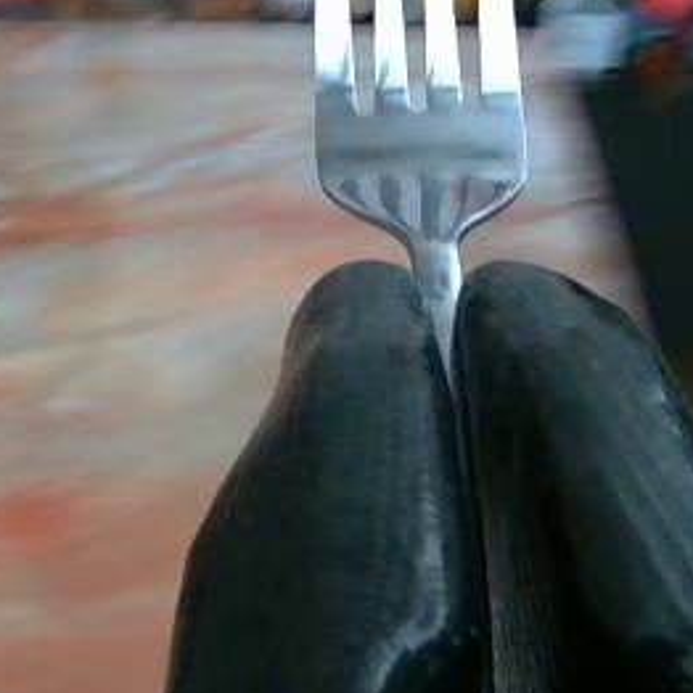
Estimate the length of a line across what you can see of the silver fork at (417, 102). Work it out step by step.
Physical span ≈ 2.3 cm
Endpoints: (315, 112), (520, 93)
Span in the image = √((520 − 315)² + (112 − 93)²) = 206 px
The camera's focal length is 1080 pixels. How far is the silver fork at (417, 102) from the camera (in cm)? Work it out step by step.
Depth = focal length × physical span / span in the image = 1080 × 2.3 / 206 = 12.1 cm
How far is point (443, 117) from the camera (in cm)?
11.9
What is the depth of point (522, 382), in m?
0.074
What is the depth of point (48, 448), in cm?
30.8
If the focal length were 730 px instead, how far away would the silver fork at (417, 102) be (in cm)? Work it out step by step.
Depth = focal length × physical span / span in the image = 730 × 2.3 / 206 = 8.2 cm
